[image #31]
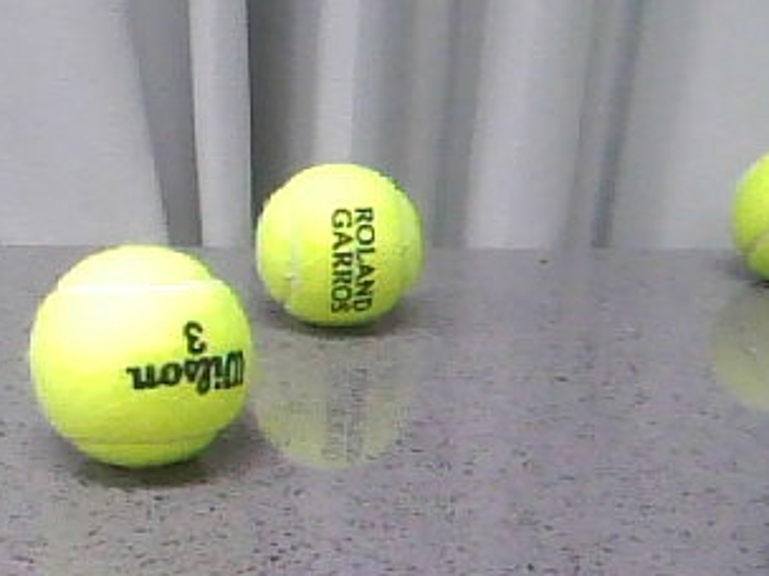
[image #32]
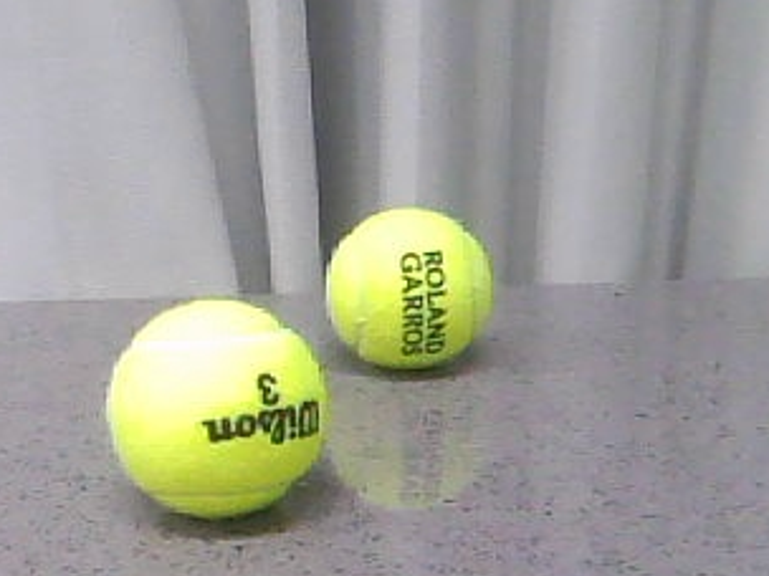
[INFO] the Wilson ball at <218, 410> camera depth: 35.0 cm
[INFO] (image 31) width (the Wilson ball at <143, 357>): 6.4 cm
